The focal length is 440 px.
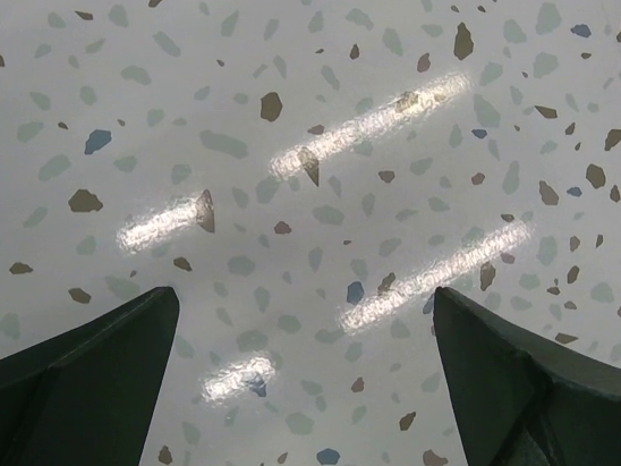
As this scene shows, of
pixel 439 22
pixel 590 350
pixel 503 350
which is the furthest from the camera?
pixel 590 350

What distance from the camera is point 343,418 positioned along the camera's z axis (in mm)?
305

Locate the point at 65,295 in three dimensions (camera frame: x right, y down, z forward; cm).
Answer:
(-15.4, 3.9, 28.2)

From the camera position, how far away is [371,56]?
0.29 metres

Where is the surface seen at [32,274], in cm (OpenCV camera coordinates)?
(-17.2, 2.6, 27.9)

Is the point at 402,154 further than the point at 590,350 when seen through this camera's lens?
No

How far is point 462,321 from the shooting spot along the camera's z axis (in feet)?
0.38

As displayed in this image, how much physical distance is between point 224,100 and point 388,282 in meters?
0.16

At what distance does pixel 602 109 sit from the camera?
0.31 m

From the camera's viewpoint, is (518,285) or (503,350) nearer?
(503,350)

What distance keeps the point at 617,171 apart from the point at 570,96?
6.6 centimetres

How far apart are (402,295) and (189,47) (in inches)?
8.47

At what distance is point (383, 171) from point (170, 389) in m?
0.20

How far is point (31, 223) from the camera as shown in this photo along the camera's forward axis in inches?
10.91

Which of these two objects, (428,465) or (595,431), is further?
(428,465)

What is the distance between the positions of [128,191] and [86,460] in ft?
0.70

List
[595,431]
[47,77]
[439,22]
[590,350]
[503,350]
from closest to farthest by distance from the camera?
1. [595,431]
2. [503,350]
3. [47,77]
4. [439,22]
5. [590,350]

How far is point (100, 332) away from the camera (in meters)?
0.10

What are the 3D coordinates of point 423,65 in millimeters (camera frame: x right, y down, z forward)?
(77, -115, 296)

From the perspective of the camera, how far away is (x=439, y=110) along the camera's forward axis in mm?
299

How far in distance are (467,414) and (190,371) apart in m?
0.22

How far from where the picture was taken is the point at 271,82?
28.6 cm

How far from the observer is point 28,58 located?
0.889 ft
